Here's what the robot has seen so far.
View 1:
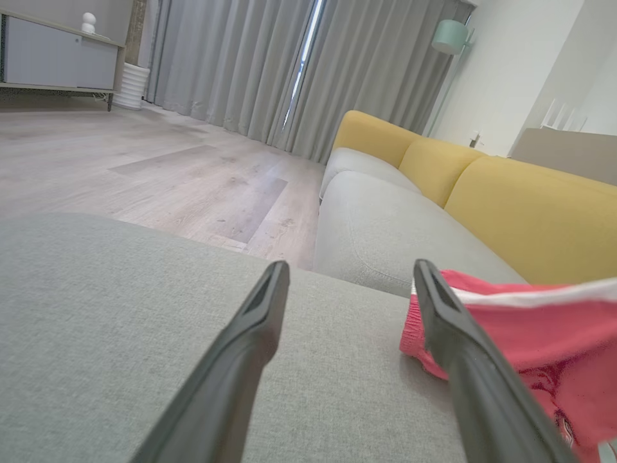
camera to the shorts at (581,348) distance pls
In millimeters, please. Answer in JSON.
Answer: {"estimate_mm": 212}
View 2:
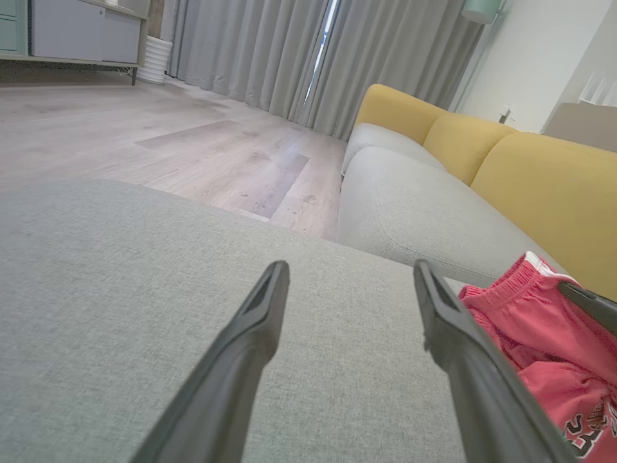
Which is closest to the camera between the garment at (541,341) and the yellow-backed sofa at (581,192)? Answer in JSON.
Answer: {"estimate": "garment"}
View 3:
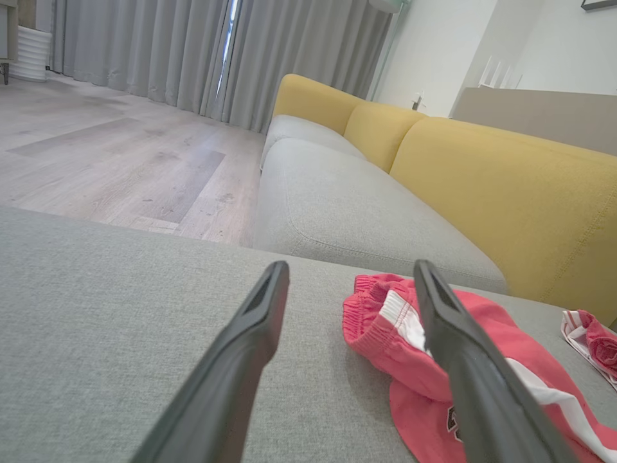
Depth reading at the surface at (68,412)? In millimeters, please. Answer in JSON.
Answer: {"estimate_mm": 164}
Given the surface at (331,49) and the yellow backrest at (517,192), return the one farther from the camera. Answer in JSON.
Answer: {"estimate": "surface at (331,49)"}
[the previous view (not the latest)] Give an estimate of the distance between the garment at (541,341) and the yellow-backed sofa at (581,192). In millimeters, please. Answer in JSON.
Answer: {"estimate_mm": 871}
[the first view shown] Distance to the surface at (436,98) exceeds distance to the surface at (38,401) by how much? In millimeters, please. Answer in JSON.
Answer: {"estimate_mm": 3130}
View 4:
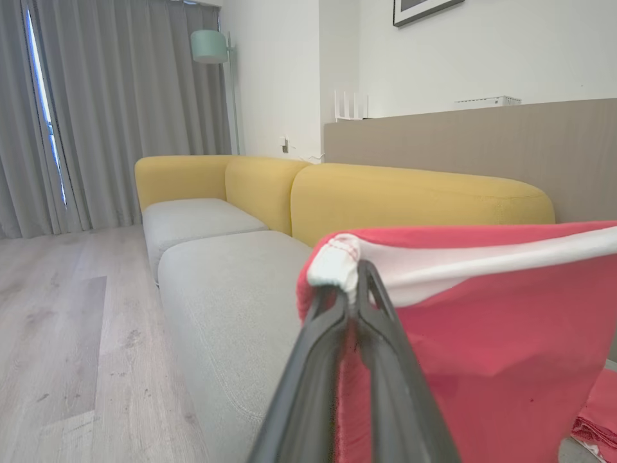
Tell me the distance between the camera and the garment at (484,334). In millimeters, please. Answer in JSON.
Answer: {"estimate_mm": 135}
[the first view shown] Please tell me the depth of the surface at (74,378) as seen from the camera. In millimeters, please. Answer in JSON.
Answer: {"estimate_mm": 198}
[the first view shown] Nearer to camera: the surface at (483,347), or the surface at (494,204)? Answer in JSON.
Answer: {"estimate": "surface at (483,347)"}
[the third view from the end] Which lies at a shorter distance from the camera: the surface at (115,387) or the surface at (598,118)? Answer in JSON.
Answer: {"estimate": "surface at (115,387)"}
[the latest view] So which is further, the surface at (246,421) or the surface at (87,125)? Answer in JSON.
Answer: {"estimate": "surface at (87,125)"}
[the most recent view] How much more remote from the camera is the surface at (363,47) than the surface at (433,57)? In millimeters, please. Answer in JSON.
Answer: {"estimate_mm": 402}
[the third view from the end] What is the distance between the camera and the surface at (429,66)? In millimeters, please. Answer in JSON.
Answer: {"estimate_mm": 3145}
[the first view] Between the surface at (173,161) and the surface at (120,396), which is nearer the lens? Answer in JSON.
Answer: {"estimate": "surface at (120,396)"}
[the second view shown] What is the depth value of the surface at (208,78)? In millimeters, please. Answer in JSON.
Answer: {"estimate_mm": 3479}
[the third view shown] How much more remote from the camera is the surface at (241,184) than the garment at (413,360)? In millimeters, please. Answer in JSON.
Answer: {"estimate_mm": 1583}
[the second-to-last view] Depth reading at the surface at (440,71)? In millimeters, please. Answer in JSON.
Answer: {"estimate_mm": 1974}
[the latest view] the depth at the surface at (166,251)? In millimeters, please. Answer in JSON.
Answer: {"estimate_mm": 1393}
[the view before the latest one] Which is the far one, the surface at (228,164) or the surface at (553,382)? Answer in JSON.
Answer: {"estimate": "surface at (228,164)"}
